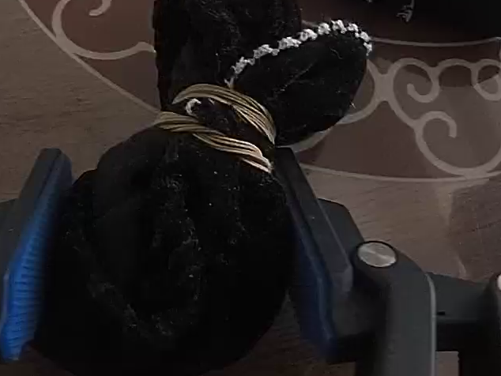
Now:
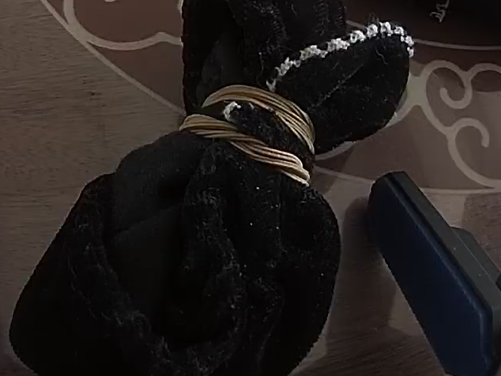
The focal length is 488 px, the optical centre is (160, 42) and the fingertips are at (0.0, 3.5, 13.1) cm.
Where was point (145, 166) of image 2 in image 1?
[120, 160]
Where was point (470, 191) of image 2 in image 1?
[438, 179]
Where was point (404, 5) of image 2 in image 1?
[371, 8]
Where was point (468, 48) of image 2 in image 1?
[435, 45]
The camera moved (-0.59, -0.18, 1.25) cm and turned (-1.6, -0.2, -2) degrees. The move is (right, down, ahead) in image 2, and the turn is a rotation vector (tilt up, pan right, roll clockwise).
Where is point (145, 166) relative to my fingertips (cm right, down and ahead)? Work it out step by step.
Same point in image 1: (120, 160)
Lens distortion: small
With the camera's turn undone = (120, 160) rotated by (1.6, 0.2, 2) degrees = (118, 144)
Parallax in x = 118 - 145 = -27 px
Pixels from centre = 118 - 160 = -42 px
Depth = (focal length * move right - pixels from centre * move ahead) / parallax = (488 * (-0.59) - (-42) * 1.25) / (-27) = (-287.92 - (-52.5)) / (-27) = -235.42 / (-27) = 8.7 cm
Right of the camera = (x - centre x) * depth / focal length = (145 - 160) * 8.7 / 488 = -0.3 cm
Down from the camera = (y - centre y) * depth / focal length = (166 - 42) * 8.7 / 488 = 2.2 cm
From the fingertips = (right, down, depth) - fingertips = (-0.3, 2.2, 8.7) - (0.0, 3.5, 13.1) = (-0.3, -1.3, -4.4) cm
Is that point where the fingertips would close? no
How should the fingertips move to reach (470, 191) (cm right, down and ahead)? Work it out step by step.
Same point in image 1: (438, 179)
Lens distortion: too large to triangulate
Depth ~ 11.4 cm
Right of the camera ~ 8.8 cm
Down from the camera ~ 4.3 cm
From the fingertips = (right, down, depth) - fingertips = (8.8, 4.3, 11.4) - (0.0, 3.5, 13.1) = (8.8, 0.8, -1.7) cm
Is that point where the fingertips would close? no
